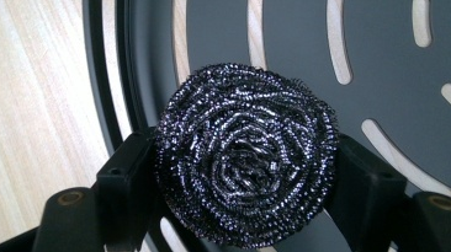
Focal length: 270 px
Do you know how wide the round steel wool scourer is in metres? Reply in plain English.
Edge to edge, the round steel wool scourer spans 0.048 m.

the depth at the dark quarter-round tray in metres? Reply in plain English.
The z-distance from the camera to the dark quarter-round tray is 0.133 m.

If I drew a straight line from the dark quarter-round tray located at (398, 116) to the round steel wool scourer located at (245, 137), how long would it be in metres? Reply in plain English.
In the real scene, the dark quarter-round tray located at (398, 116) and the round steel wool scourer located at (245, 137) are separated by 0.110 m, point to point.

